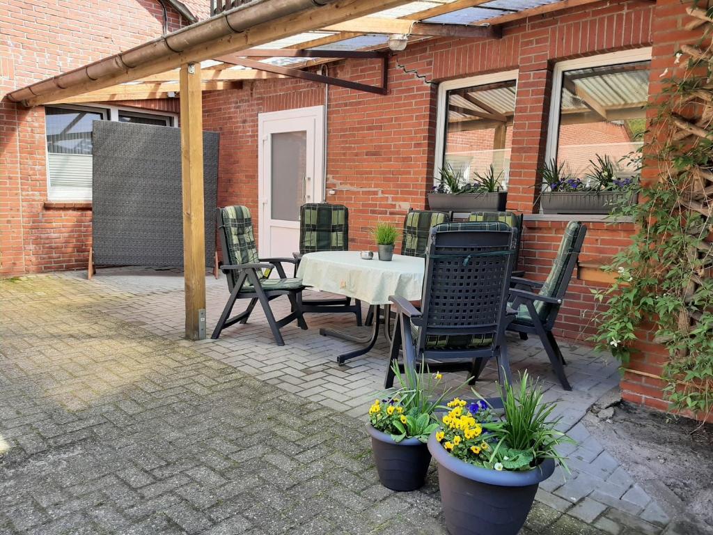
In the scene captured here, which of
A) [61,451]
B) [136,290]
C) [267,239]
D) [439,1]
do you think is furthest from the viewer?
[267,239]

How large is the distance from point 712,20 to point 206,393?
10.8 feet

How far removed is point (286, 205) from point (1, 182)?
373 cm

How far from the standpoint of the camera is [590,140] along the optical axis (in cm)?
470

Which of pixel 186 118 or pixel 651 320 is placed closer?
pixel 651 320

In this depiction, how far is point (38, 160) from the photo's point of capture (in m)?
7.36

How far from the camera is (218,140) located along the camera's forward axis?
7.61m

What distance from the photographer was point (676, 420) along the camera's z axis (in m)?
2.87

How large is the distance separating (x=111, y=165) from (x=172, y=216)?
101 cm

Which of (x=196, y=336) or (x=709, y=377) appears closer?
(x=709, y=377)

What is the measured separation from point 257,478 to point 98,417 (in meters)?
1.15

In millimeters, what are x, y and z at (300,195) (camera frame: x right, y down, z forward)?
(-748, -962, 7164)

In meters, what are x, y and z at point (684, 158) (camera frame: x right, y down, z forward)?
(1.63, -0.54, 2.68)

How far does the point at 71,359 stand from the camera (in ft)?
12.7

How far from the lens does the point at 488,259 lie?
2680mm

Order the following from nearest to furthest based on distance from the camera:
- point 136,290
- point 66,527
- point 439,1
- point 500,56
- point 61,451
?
point 66,527, point 61,451, point 439,1, point 500,56, point 136,290

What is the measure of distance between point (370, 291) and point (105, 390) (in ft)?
5.79

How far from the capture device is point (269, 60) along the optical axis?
6883 millimetres

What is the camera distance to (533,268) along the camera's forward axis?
4.84 m

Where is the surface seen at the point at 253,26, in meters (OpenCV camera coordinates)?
(-0.67, -1.55, 3.46)

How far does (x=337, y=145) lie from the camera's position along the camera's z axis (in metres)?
6.57

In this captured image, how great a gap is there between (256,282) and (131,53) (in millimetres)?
2142

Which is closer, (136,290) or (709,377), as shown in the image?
(709,377)
